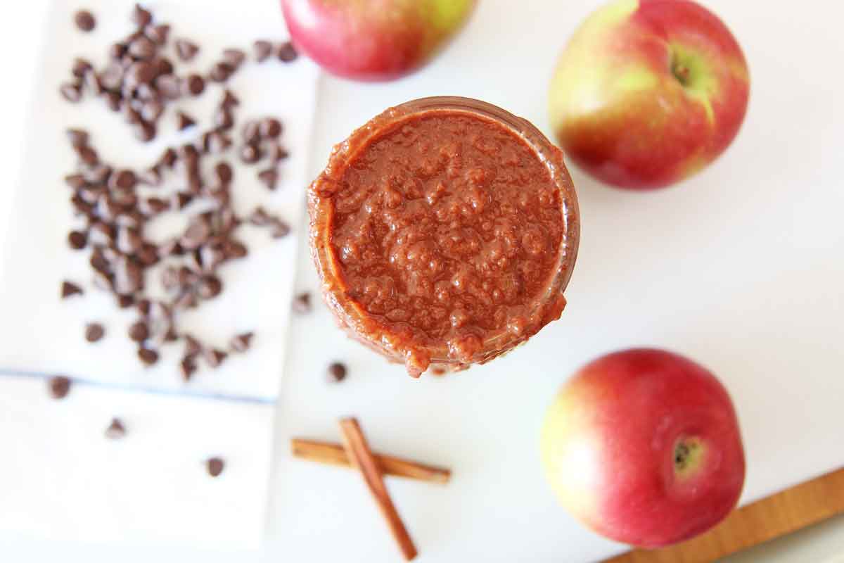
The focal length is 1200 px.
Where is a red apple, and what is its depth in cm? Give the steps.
Pixel: (645, 448)
Edges: (557, 397), (736, 500)
Size in the image = sqrt((736 - 557)^2 + (500 - 397)^2) = 207 px
True size: about 7.4 cm
Depth = focal length * true size / size in the image = 1200 * 7.4 / 207 = 42.9 cm
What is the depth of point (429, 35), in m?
0.443
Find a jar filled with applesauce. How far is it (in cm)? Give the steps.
Pixel: (444, 233)
Edges: (374, 350), (515, 117)
Size in the image = sqrt((515 - 374)^2 + (350 - 117)^2) = 272 px
True size: about 8.8 cm
Depth = focal length * true size / size in the image = 1200 * 8.8 / 272 = 38.8 cm
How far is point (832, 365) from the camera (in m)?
0.491
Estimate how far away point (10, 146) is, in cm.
47.4
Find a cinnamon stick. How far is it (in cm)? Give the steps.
Pixel: (380, 458)
Edges: (290, 445), (451, 477)
Size in the image = sqrt((451 - 290)^2 + (477 - 445)^2) = 164 px
True size: about 6.4 cm
Depth = focal length * true size / size in the image = 1200 * 6.4 / 164 = 46.8 cm
